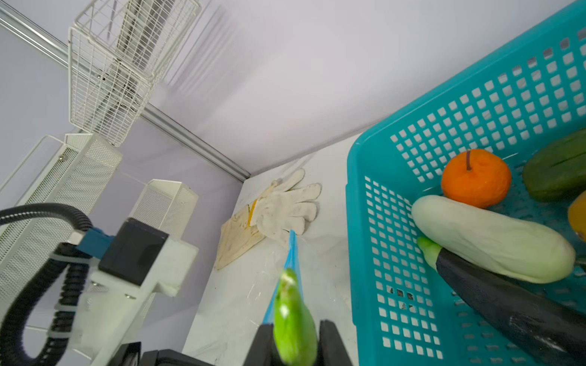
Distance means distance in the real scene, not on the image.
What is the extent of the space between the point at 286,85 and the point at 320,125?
11.0 centimetres

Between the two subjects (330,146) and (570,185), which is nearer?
(570,185)

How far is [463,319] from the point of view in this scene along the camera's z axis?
23.6 centimetres

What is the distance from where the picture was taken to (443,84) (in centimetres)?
25.5

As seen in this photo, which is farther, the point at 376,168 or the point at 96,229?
the point at 376,168

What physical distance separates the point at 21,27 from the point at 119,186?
34.7 cm

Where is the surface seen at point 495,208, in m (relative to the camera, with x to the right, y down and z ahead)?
(0.213, 0.026, 0.263)

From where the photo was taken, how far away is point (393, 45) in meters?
0.370

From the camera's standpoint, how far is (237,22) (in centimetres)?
41.2

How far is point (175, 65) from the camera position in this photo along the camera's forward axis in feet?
1.729

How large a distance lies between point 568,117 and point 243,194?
2.168 ft

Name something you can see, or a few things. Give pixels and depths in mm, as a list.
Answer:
- teal basket (367,246): 238 mm
- work glove (286,207): 533 mm
- green stem (292,324): 66 mm

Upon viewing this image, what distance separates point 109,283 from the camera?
0.448 ft

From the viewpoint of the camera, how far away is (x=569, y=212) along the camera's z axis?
0.632 feet

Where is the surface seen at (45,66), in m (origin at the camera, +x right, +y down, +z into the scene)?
(-0.531, -0.234, 0.553)

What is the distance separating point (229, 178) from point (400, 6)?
0.614 meters

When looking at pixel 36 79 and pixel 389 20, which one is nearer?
pixel 389 20

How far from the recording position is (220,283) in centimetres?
60.3
